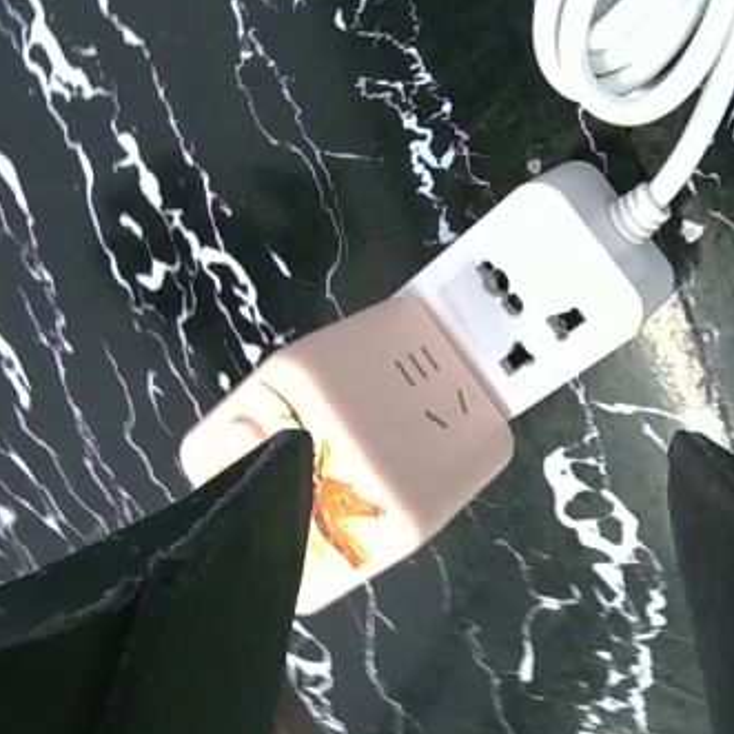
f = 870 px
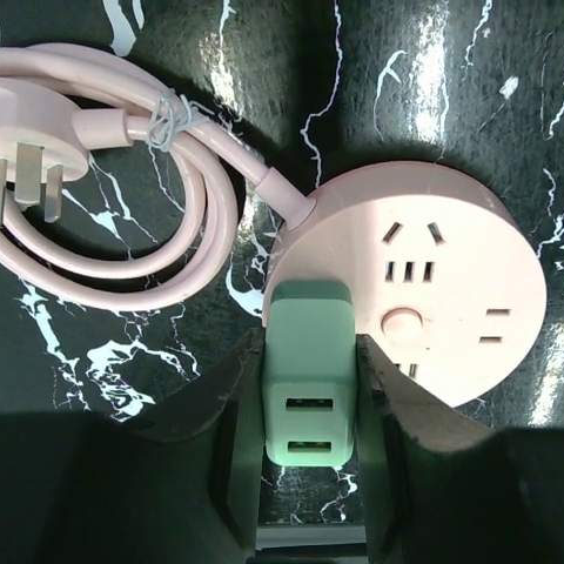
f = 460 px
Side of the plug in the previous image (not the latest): right.
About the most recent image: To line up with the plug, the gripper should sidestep left.
